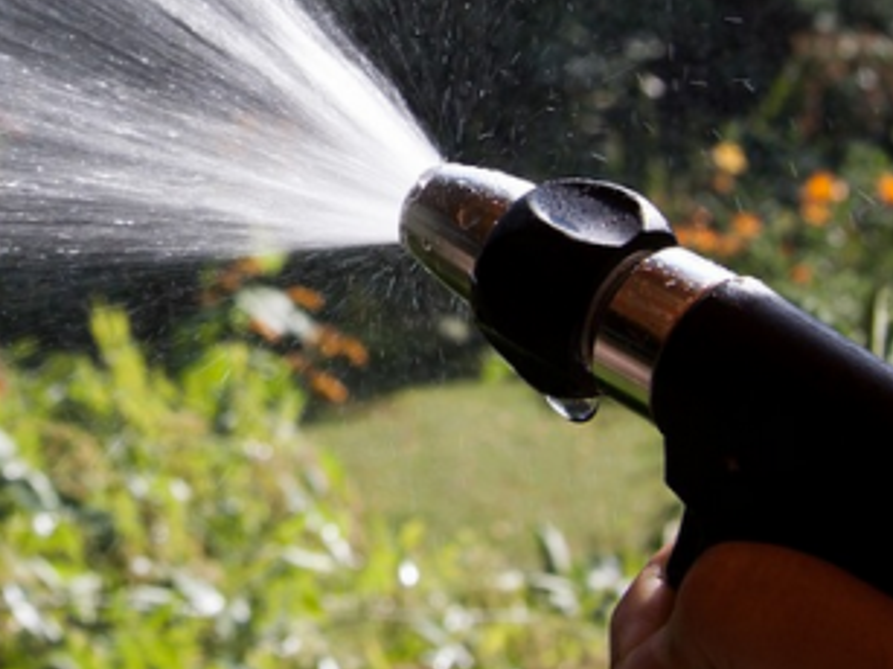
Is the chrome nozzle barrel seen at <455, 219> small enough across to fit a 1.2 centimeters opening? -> No
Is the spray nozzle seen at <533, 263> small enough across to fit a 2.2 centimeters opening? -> No
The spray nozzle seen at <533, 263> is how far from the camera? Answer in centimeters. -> Approx. 54.3 centimeters
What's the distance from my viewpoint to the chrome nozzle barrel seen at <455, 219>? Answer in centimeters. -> Approx. 57.5 centimeters
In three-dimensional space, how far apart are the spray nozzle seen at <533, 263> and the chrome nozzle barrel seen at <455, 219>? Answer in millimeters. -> Approx. 36 millimeters
